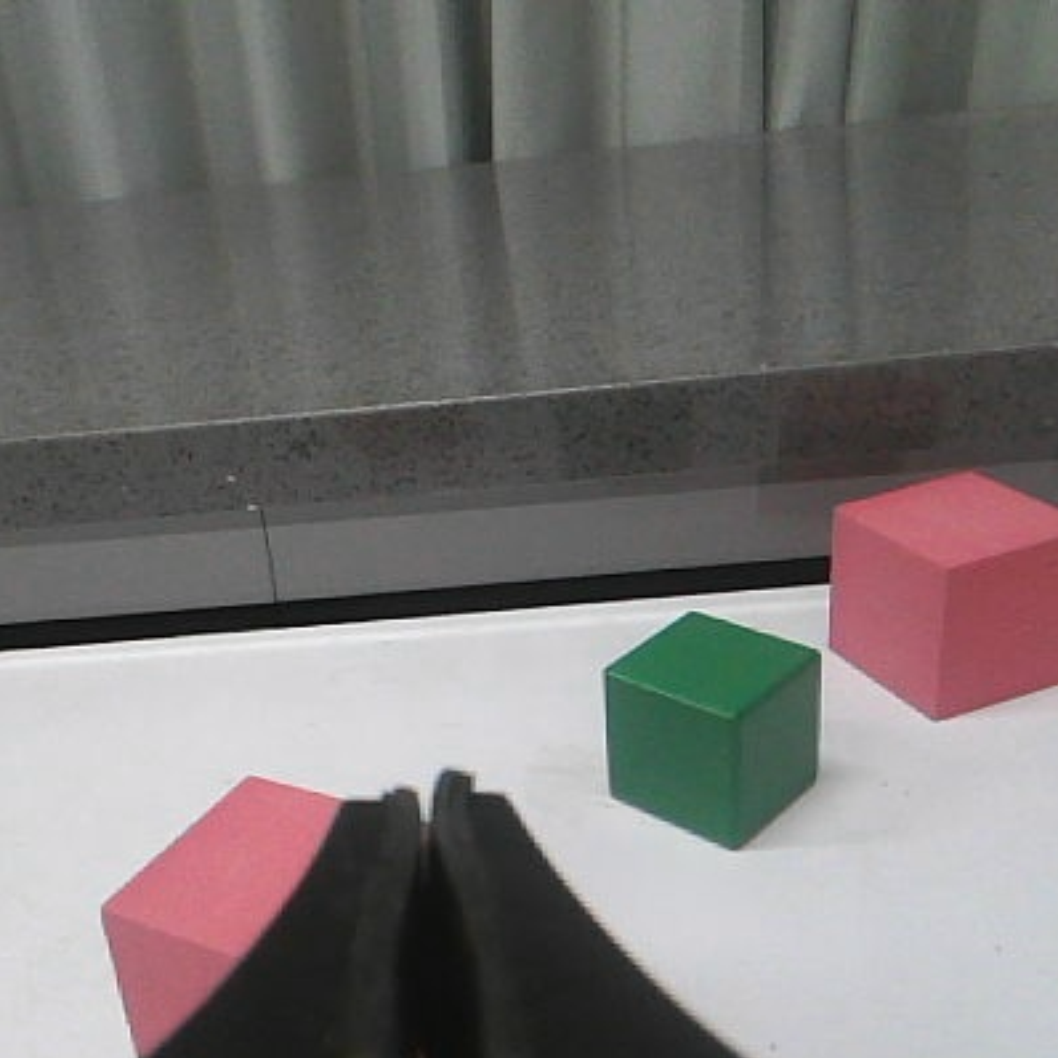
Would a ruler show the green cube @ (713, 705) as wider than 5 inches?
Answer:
No
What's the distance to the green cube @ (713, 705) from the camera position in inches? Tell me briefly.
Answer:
Looks like 15.2 inches.
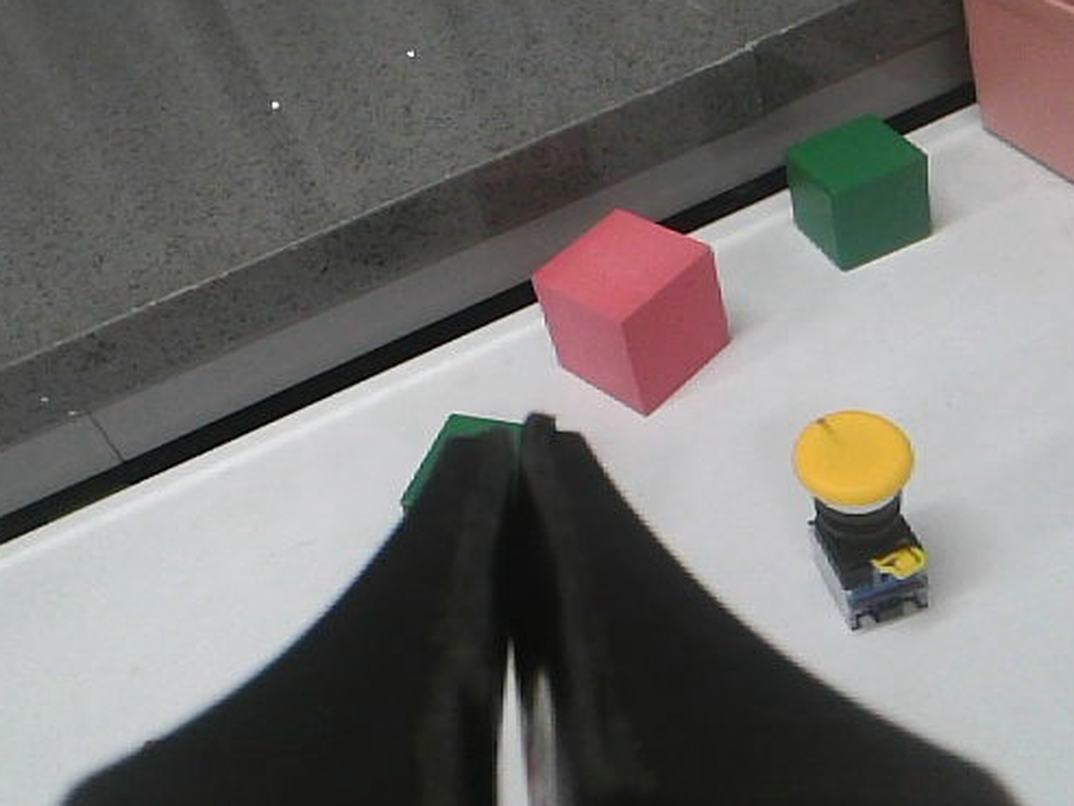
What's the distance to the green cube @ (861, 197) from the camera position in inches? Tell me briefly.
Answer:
Looks like 20.0 inches.
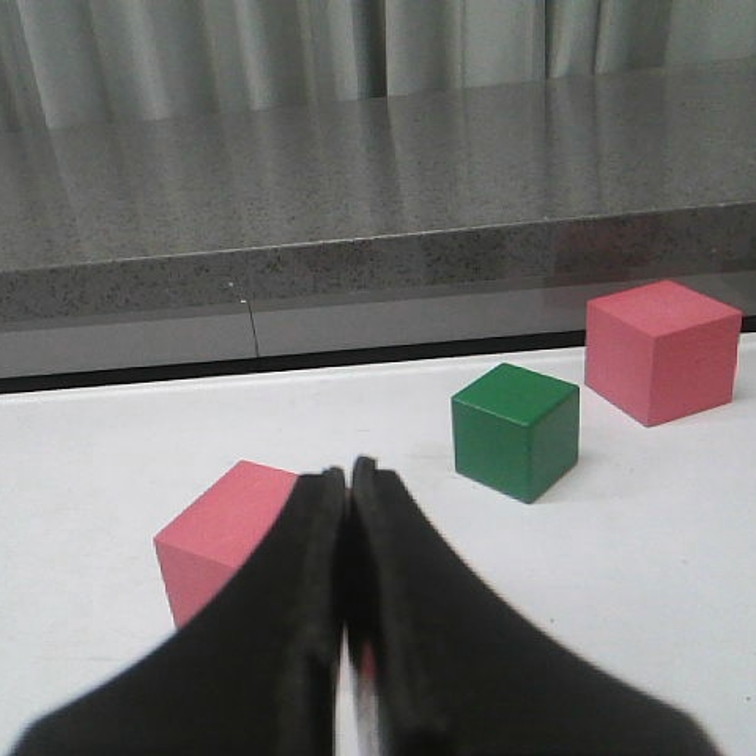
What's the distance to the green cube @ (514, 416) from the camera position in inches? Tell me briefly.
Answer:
Looks like 15.3 inches.
